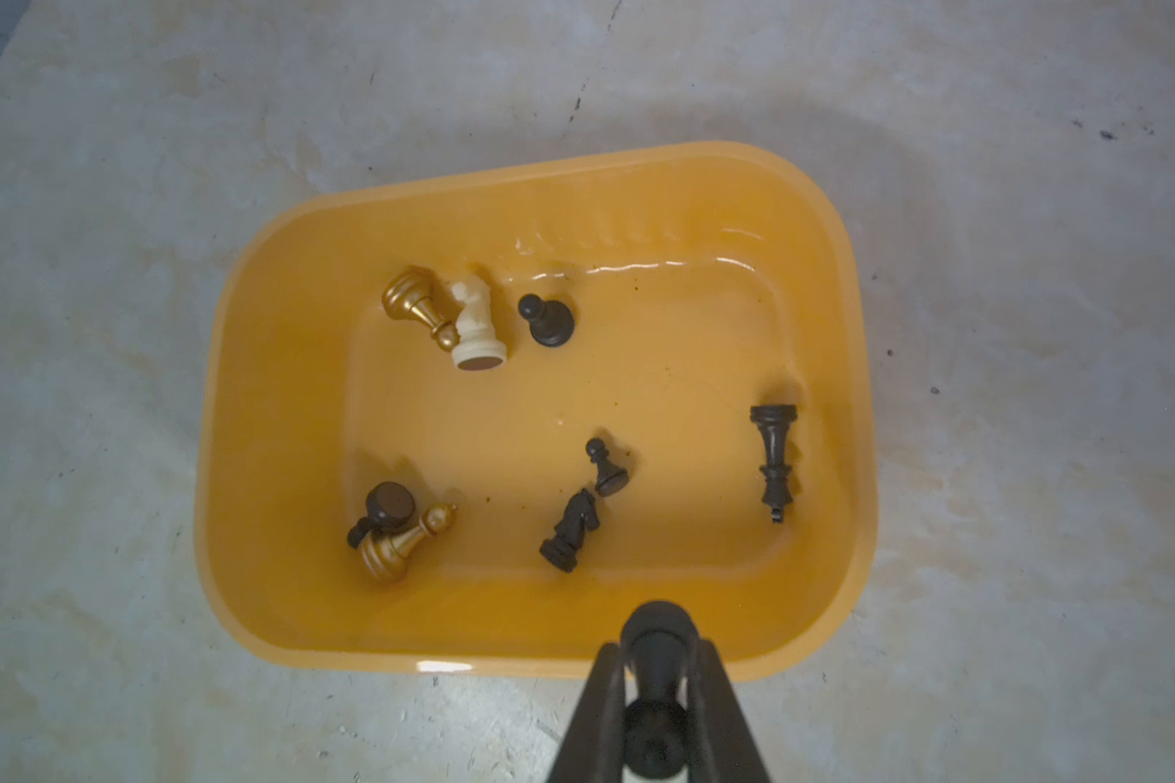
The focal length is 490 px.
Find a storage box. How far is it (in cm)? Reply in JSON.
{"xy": [268, 399], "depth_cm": 20.6}
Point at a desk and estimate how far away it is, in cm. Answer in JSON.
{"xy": [1067, 435], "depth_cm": 19.9}
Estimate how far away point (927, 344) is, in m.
0.21
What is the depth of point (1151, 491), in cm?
19.2
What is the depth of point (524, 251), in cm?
23.1
